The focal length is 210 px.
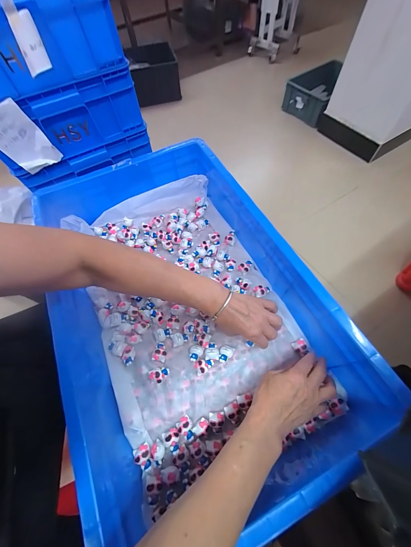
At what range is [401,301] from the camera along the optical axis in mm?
935

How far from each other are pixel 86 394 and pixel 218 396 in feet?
0.68

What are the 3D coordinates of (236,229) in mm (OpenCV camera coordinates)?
(75, -101, 518)

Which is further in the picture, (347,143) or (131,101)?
(347,143)

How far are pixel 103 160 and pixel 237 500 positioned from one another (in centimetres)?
82.4

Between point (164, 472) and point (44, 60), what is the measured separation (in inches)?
30.80

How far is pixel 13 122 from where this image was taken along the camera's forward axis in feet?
1.74

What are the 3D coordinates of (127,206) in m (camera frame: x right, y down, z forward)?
(-0.195, -0.167, 0.556)

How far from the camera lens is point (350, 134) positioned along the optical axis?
4.398ft

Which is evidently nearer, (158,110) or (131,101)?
(131,101)

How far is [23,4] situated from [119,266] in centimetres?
55.0

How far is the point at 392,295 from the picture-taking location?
0.97 meters

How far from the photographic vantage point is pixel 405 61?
3.451ft

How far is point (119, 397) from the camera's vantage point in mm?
361

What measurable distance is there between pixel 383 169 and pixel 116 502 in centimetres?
174.9

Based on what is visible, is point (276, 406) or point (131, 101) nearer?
point (276, 406)

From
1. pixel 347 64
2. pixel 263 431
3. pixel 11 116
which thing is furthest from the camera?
pixel 347 64

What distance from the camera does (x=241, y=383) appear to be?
14.75 inches

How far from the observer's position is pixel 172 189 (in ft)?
1.85

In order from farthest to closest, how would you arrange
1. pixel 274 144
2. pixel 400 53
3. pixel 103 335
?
pixel 274 144 > pixel 400 53 > pixel 103 335

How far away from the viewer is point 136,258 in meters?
0.30

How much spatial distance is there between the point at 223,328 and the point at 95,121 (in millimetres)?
660

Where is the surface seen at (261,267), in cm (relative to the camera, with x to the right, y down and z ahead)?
(12.9, -1.1, 49.1)
